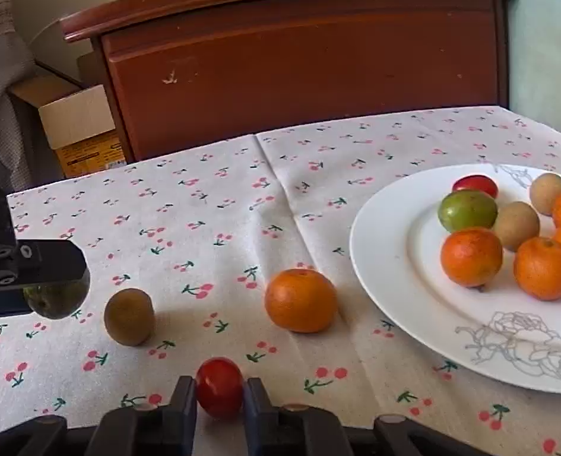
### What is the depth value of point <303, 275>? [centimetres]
Approximately 19.2 centimetres.

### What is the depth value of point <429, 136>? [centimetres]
Approximately 38.2 centimetres.

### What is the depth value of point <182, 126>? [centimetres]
Approximately 44.6 centimetres.

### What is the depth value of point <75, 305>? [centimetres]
Approximately 17.3 centimetres.

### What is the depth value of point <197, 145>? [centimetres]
Approximately 45.5 centimetres.

